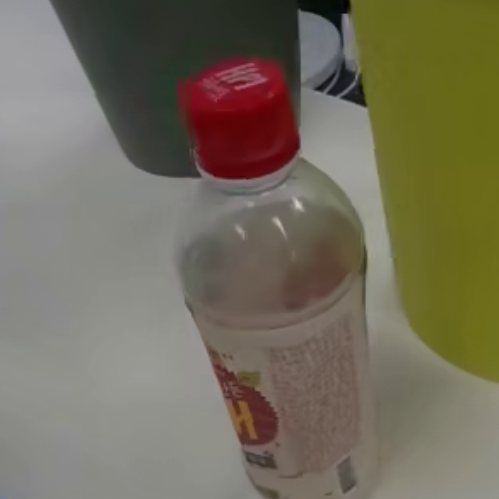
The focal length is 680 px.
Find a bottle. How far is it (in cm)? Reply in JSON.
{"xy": [272, 269], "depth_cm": 20.9}
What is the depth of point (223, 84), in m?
0.187
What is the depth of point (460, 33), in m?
0.215
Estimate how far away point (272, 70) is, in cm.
18.9
